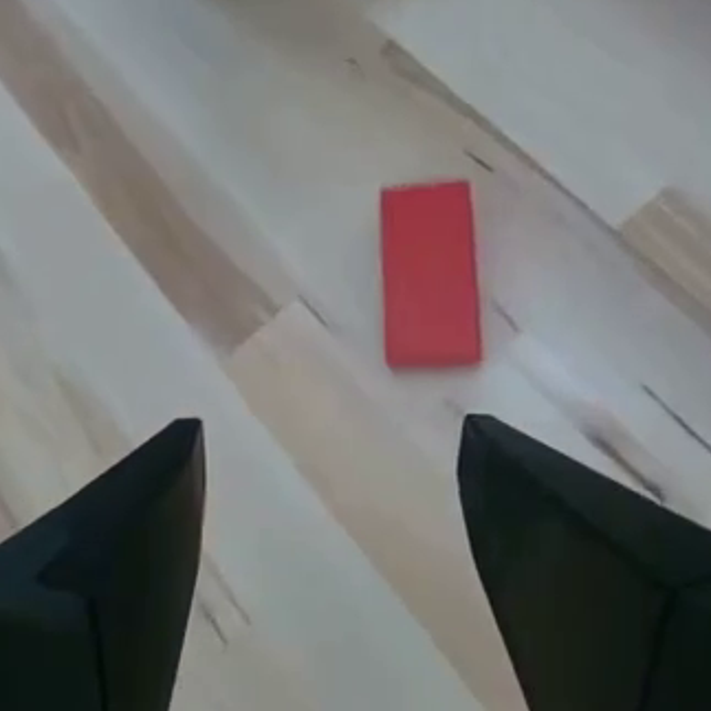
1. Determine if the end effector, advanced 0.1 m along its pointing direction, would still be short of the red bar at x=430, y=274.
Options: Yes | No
Yes
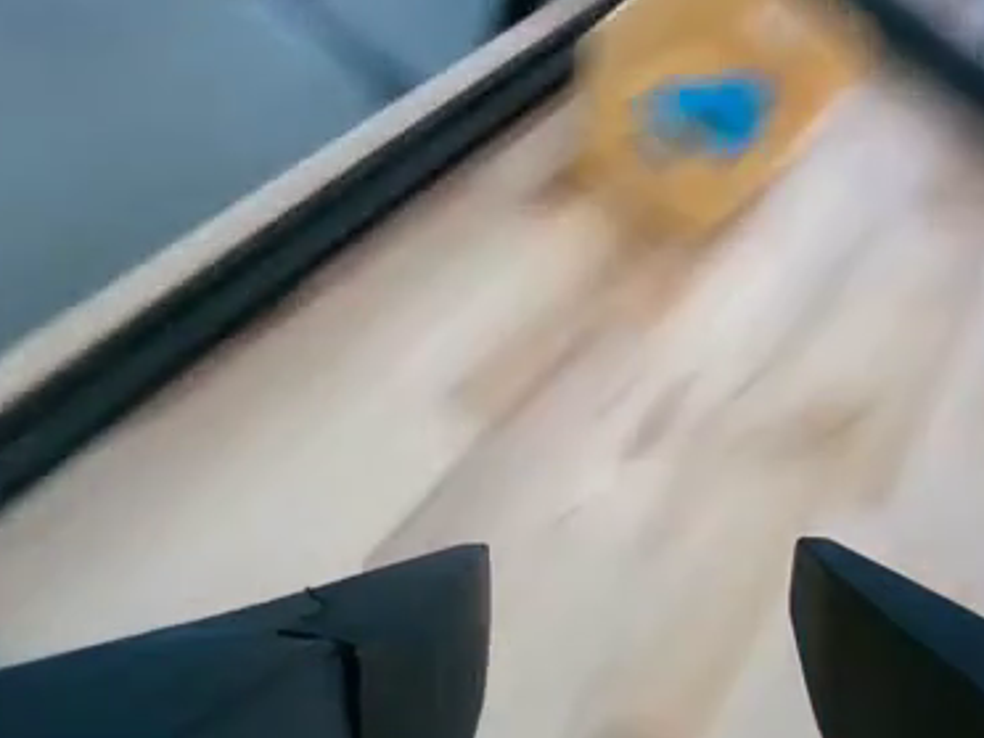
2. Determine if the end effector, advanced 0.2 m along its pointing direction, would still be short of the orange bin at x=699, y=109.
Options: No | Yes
Yes
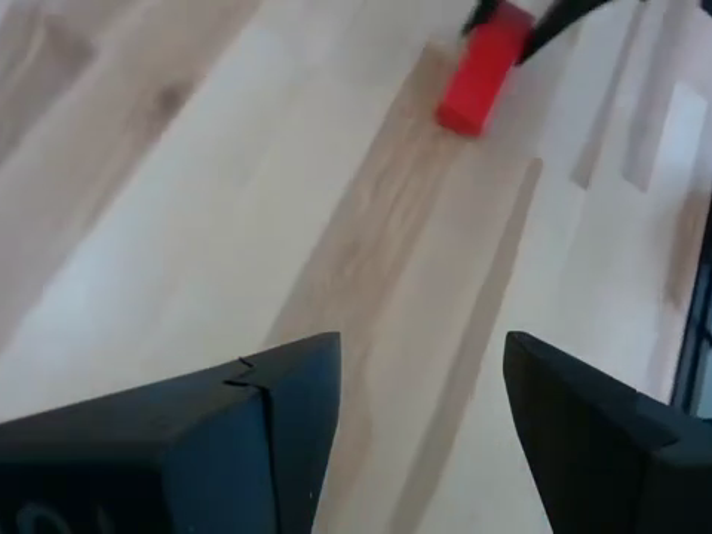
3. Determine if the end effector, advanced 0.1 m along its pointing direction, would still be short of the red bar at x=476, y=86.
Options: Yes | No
Yes
